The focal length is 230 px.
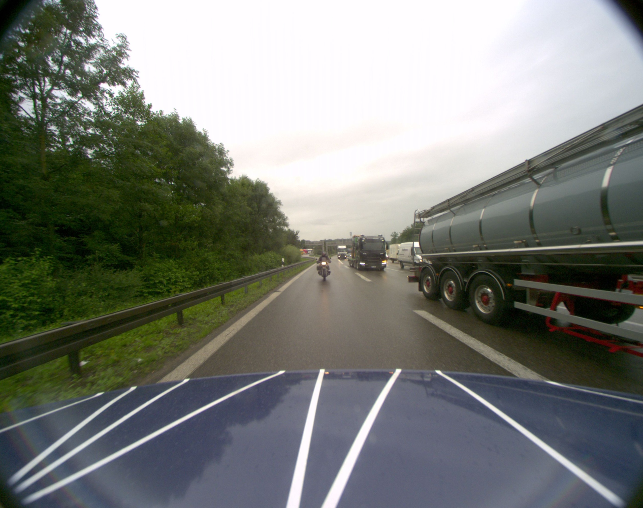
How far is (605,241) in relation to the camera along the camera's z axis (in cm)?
294

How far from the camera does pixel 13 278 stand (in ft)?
20.1

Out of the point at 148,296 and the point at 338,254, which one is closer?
the point at 148,296

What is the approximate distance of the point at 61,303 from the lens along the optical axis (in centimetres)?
727

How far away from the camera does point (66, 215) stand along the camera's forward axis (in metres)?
7.81

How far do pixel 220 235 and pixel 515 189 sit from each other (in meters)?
18.0

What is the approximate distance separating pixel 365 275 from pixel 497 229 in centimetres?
1249

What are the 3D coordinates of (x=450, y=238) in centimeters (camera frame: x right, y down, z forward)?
(356, -49, 631)

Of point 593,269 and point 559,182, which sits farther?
point 559,182

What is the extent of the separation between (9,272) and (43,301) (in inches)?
41.3

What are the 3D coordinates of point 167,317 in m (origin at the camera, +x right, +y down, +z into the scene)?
(-2.80, 1.10, 4.07)

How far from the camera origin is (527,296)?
12.3ft

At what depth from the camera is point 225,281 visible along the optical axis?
17206 mm

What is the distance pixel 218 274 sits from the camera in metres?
16.3

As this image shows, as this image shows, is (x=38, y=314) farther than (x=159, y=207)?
No

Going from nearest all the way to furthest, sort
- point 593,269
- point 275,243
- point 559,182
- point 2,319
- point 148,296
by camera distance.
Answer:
point 593,269 → point 559,182 → point 2,319 → point 148,296 → point 275,243

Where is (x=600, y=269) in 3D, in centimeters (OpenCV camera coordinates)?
(385, 18, 313)

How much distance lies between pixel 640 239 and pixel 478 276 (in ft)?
8.32

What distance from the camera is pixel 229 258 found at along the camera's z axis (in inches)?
719

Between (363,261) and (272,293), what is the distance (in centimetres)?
1212

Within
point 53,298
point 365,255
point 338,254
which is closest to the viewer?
point 53,298

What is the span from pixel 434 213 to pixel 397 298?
10.4ft

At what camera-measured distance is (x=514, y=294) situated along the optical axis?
4037 mm
